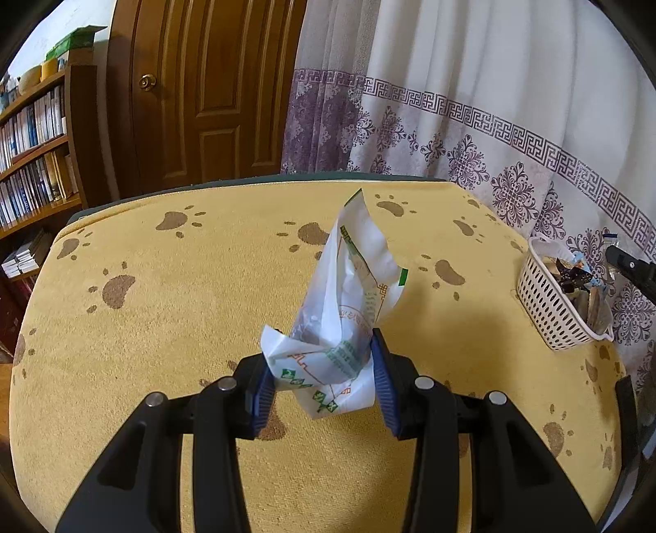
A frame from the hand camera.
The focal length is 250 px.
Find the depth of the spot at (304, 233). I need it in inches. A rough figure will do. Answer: It's 11 inches away.
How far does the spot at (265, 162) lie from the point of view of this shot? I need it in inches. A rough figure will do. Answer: Roughly 43 inches.
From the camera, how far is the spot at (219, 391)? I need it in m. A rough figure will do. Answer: The spot at (219, 391) sits about 0.07 metres away.
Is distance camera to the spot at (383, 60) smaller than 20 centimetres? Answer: Nope.
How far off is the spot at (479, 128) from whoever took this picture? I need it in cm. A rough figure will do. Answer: 42 centimetres.
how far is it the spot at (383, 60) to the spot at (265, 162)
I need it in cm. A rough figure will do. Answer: Estimated: 77 centimetres.
